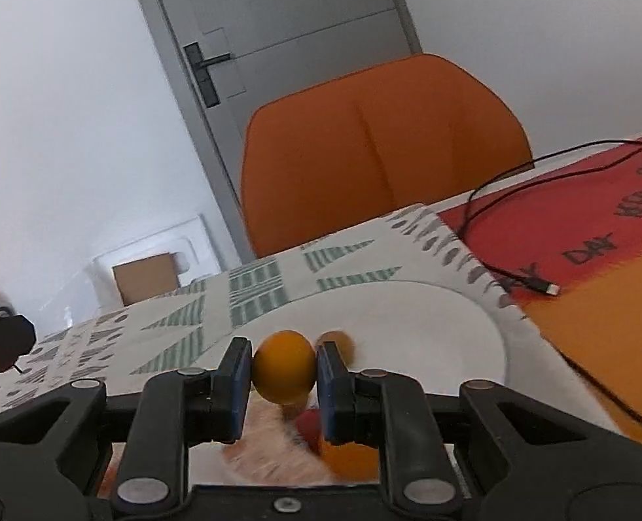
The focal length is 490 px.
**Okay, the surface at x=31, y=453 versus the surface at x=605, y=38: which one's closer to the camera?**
the surface at x=31, y=453

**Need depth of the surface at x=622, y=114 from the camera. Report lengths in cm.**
76.8 centimeters

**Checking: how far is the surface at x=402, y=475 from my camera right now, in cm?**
6.3 centimeters

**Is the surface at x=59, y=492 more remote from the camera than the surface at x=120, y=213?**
no

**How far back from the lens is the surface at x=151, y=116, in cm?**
158.4 centimeters

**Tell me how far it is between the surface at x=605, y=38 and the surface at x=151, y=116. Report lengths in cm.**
141.9 centimeters

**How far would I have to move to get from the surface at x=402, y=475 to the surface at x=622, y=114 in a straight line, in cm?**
94.9 centimeters

